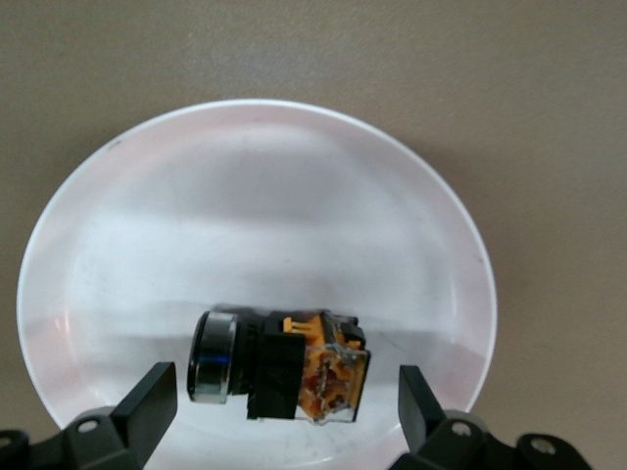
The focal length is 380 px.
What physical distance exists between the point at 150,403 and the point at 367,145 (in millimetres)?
116

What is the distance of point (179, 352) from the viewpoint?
0.17m

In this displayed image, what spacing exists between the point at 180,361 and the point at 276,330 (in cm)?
5.4

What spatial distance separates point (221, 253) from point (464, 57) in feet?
0.39

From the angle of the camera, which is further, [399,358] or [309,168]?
[399,358]

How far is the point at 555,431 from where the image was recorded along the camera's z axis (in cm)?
19.1

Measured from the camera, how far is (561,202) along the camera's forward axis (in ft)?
0.52

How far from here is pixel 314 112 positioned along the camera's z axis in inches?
4.95

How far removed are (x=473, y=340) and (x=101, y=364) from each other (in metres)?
0.16

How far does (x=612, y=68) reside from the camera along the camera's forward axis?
14.3cm

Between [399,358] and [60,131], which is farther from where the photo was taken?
[399,358]

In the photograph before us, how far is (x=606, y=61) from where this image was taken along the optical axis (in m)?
0.14

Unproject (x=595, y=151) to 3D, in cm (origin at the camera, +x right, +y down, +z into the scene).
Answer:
(11.3, -3.4, 15.2)

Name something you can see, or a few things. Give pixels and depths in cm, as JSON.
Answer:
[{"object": "pink plate", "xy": [255, 196], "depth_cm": 14.8}, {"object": "orange switch", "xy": [294, 367], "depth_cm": 14.0}]

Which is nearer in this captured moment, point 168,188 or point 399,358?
point 168,188

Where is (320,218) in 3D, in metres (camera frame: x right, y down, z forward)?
(0.002, -0.007, 0.152)

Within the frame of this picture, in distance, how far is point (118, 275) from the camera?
154mm

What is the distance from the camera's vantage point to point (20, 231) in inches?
6.00
